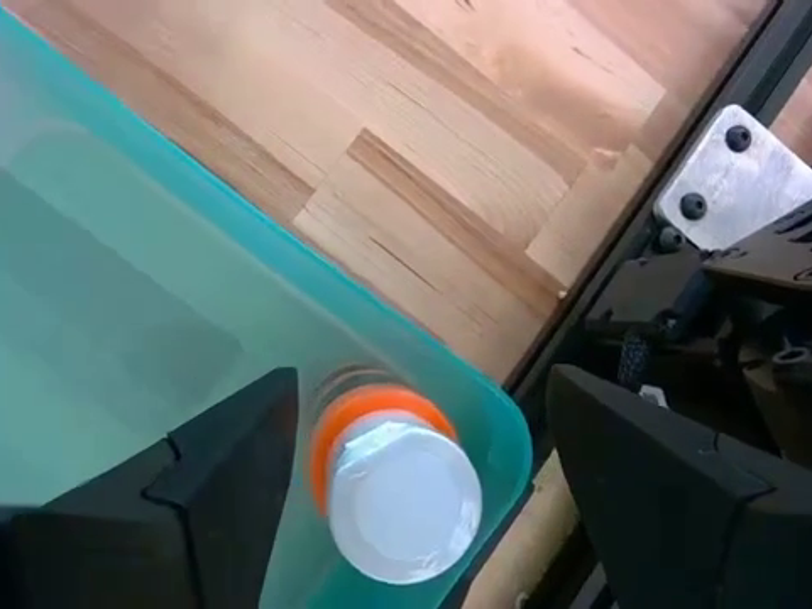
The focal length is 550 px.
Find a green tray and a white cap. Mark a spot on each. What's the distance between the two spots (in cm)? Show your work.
Green tray: at (48, 290), depth ≈ 18.1 cm
White cap: at (388, 482), depth ≈ 9.3 cm
Offset in the image plane ≈ 11.7 cm
Depth offset = 18.1 - 9.3 = 8.8 cm
Straight-line distance = sqrt(offset in the image plane^2 + depth offset^2) = sqrt(11.7^2 + 8.8^2) = 14.6 cm
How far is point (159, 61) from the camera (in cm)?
18.8
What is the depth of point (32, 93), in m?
0.18
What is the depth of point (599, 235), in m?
0.21
